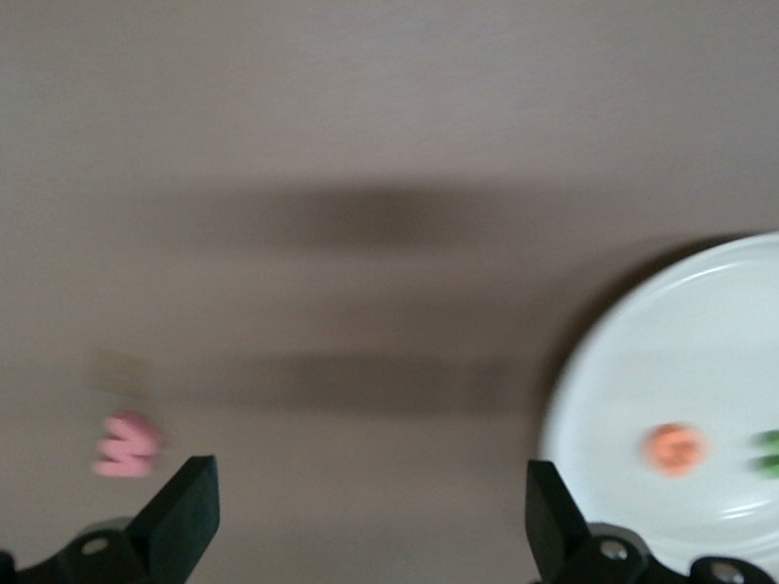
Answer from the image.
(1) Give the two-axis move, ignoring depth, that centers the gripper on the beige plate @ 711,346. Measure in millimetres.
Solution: right: 158 millimeters and up: 17 millimeters
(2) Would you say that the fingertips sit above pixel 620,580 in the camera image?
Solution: yes
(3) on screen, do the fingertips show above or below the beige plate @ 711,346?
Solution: below
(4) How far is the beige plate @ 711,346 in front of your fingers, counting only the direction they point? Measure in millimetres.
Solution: 90 millimeters
